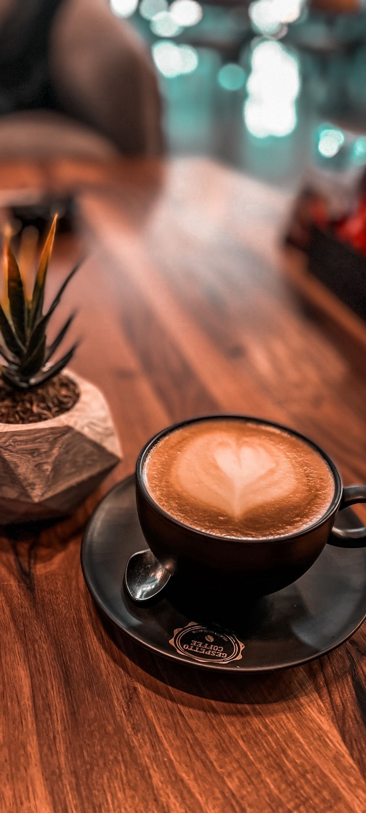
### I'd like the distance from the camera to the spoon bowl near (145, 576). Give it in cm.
39.7 cm

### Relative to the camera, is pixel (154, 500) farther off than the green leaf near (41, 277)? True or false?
false

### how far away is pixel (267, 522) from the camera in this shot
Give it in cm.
37.5 cm

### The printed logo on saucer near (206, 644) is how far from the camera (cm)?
37.0 cm

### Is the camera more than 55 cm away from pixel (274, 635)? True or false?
false

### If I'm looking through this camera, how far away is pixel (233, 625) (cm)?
38.1 cm

